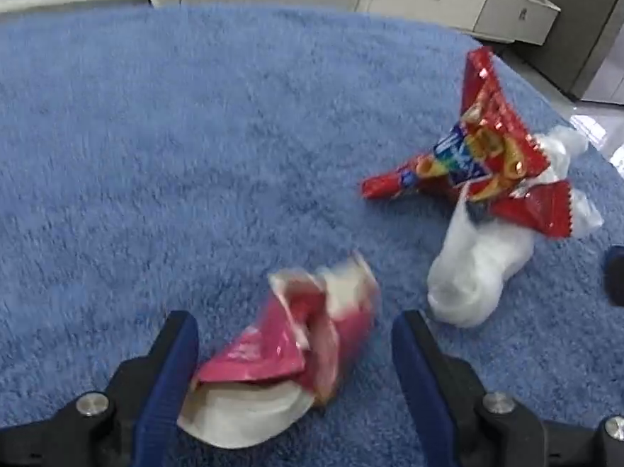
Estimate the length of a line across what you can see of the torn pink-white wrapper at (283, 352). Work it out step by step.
Physical span: about 3.1 cm
Edges: (249, 326), (335, 391)
Span in the image = sqrt((335 - 249)^2 + (391 - 326)^2) = 108 px
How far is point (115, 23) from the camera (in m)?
0.269
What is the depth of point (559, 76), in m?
1.810
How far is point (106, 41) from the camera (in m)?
0.250
